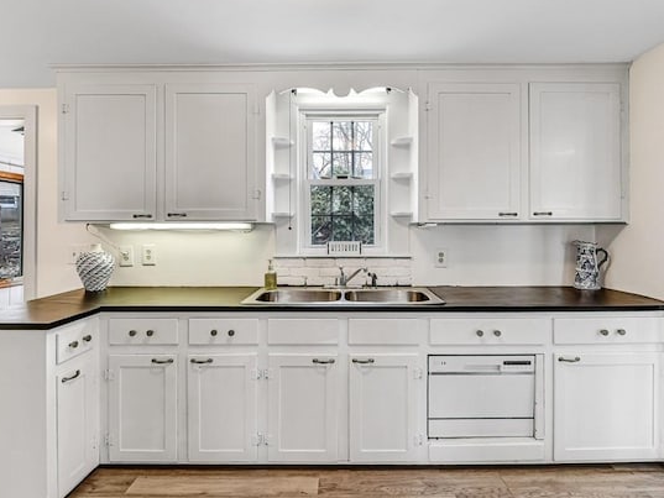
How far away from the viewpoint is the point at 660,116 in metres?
2.54

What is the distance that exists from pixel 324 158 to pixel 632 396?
2288 millimetres

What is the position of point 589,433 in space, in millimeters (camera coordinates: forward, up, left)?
(2462, -963, -1345)

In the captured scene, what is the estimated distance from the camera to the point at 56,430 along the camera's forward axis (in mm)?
2162

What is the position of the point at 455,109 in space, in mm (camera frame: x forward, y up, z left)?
(2831, 833, -738)

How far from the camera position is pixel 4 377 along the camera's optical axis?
2.10 meters

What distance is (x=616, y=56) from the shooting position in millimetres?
2705

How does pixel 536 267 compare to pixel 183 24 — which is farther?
pixel 536 267

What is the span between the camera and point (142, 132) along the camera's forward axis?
2886 millimetres

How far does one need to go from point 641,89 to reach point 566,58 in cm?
46

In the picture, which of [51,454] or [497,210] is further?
[497,210]

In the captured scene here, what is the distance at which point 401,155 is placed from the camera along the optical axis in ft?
10.3

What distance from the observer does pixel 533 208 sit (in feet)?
9.29

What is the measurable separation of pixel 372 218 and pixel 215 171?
1.09m

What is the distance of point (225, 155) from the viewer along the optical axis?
2.86 m

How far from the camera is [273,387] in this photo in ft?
8.16

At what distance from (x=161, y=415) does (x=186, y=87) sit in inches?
73.4

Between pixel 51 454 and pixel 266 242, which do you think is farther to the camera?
pixel 266 242

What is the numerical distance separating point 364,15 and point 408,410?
1.97 metres

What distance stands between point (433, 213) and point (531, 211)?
587 millimetres

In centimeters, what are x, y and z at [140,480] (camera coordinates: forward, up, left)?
(244, -116, 96)
